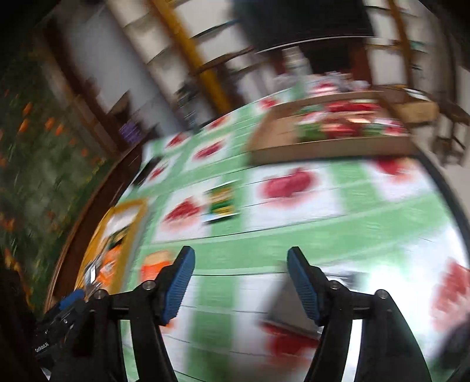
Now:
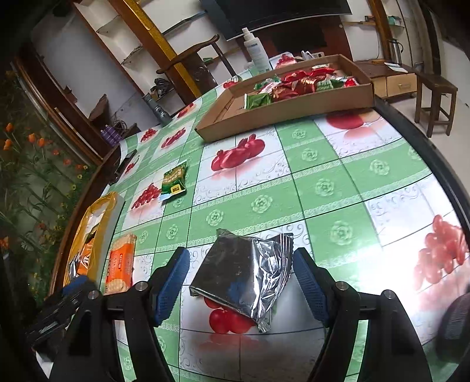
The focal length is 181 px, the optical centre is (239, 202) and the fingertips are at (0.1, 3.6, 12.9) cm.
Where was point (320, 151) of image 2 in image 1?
[367, 194]
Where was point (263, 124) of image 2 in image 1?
[314, 157]
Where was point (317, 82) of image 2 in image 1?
[365, 124]
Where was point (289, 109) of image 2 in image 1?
[340, 147]
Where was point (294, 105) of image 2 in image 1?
[345, 145]
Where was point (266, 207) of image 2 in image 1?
[322, 243]
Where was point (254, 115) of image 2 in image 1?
[307, 148]
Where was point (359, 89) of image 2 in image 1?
[404, 139]
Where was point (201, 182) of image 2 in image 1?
[251, 207]
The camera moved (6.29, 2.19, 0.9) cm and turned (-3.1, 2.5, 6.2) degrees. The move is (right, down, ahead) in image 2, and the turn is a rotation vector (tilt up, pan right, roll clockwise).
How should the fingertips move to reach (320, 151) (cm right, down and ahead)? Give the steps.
Same point in image 1: (367, 194)
Lens distortion: too large to triangulate
Estimated depth ≈ 19.3 cm
Right of the camera ≈ 9.6 cm
Down from the camera ≈ -6.0 cm
Offset = (right, down, depth) - fingertips = (9.6, -6.0, 19.3) - (0.1, 3.6, 12.9) = (9.5, -9.6, 6.4) cm
Between the fingers? no
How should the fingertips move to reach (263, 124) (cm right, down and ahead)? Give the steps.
Same point in image 1: (314, 157)
Lens distortion: too large to triangulate
Estimated depth ≈ 26.6 cm
Right of the camera ≈ 3.8 cm
Down from the camera ≈ -12.2 cm
Offset = (right, down, depth) - fingertips = (3.8, -12.2, 26.6) - (0.1, 3.6, 12.9) = (3.7, -15.8, 13.7) cm
Between the fingers? no
